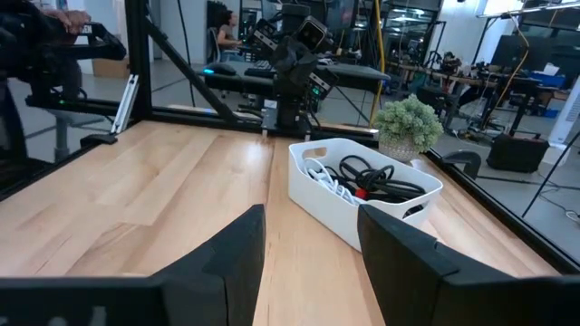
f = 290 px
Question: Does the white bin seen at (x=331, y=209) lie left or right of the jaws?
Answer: right

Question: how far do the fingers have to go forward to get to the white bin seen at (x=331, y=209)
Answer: approx. 0.243m

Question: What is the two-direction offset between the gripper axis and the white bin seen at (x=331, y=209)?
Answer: 0.045m to the right, 0.134m down

